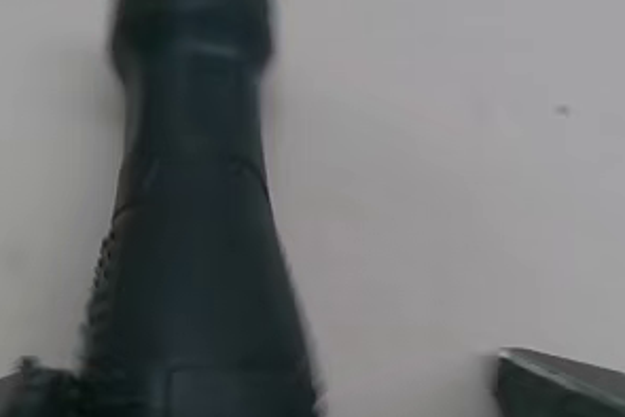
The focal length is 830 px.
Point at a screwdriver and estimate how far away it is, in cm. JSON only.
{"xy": [195, 390], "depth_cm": 8.2}
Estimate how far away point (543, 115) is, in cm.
11.4
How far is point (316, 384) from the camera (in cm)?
9.3
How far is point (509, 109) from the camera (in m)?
0.11
